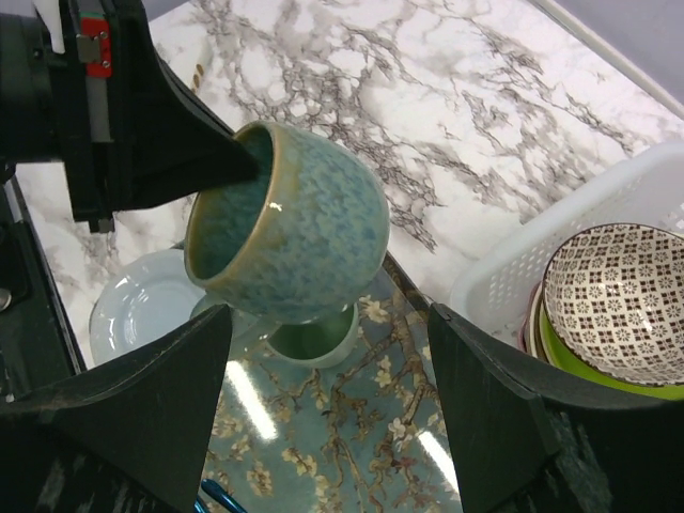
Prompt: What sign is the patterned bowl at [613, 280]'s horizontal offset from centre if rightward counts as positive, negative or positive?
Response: Positive

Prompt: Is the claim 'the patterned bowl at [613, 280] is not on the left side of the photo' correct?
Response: Yes

